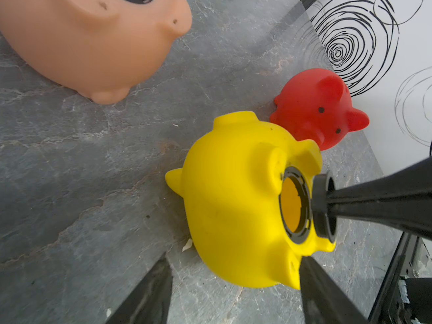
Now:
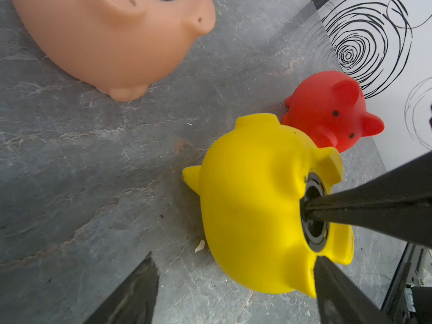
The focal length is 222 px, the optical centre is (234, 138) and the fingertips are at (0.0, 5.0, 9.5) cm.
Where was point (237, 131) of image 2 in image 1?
[215, 130]
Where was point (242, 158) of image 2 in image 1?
[220, 157]
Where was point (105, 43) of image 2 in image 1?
[80, 47]
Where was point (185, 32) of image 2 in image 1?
[161, 34]
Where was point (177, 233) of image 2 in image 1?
[164, 233]
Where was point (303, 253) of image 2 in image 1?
[284, 248]
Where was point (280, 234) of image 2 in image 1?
[261, 231]
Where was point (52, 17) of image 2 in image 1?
[26, 23]
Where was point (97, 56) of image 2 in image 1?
[74, 61]
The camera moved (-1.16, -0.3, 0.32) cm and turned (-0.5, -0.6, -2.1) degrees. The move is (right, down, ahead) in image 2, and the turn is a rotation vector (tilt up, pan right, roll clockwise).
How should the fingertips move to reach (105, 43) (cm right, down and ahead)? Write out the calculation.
In image 1: (80, 47)
Lens distortion: small
With the camera's turn undone = (80, 47) rotated by (0.5, 0.6, 2.1) degrees = (86, 40)
Disparity in x = 86 − 105 = -19 px
Pixels from centre = 86 − 234 = -148 px
Depth = (focal length × move right − pixels from centre × move ahead) ÷ disparity = (222 × (-1.16) − (-148) × 0.32) ÷ (-19) = (-257.52 − (-47.36)) ÷ (-19) = -210.16 ÷ (-19) = 11.1 cm
Right of the camera ≈ -6.5 cm
Down from the camera ≈ -4.5 cm
Offset = (right, down, depth) − fingertips = (-6.5, -4.5, 11.1) − (0.0, 5.0, 9.5) = (-6.5, -9.5, 1.6) cm
Is that point where the fingertips would close? no
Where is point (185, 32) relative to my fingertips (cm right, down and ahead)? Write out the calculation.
In image 1: (161, 34)
Lens distortion: small
With the camera's turn undone = (161, 34) rotated by (0.5, 0.6, 2.1) degrees = (167, 29)
Disparity in x = 167 − 185 = -18 px
Pixels from centre = 167 − 234 = -67 px
Depth = (focal length × move right − pixels from centre × move ahead) ÷ disparity = (222 × (-1.16) − (-67) × 0.32) ÷ (-18) = (-257.52 − (-21.44)) ÷ (-18) = -236.08 ÷ (-18) = 13.1 cm
Right of the camera ≈ -2.9 cm
Down from the camera ≈ -5.9 cm
Offset = (right, down, depth) − fingertips = (-2.9, -5.9, 13.1) − (0.0, 5.0, 9.5) = (-2.9, -10.9, 3.6) cm
Is that point where the fingertips would close? no
